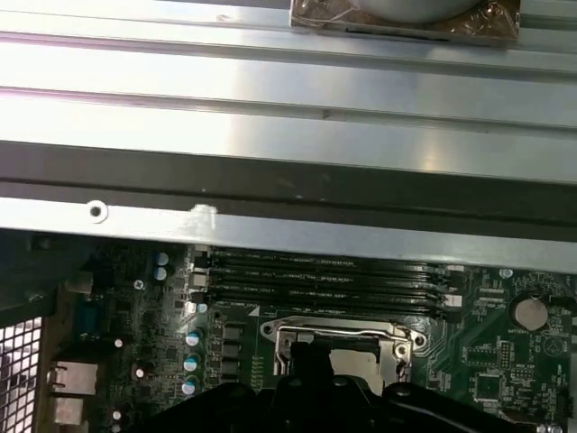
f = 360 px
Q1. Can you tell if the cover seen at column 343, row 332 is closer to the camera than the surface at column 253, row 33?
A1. Yes

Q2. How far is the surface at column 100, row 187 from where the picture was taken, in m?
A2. 0.075 m

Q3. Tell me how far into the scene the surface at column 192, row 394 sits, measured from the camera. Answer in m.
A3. 0.216 m

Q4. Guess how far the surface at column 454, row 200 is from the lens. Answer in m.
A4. 0.074 m

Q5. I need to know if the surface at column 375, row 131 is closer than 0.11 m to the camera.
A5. No

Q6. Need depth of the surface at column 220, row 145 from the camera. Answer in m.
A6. 0.252 m

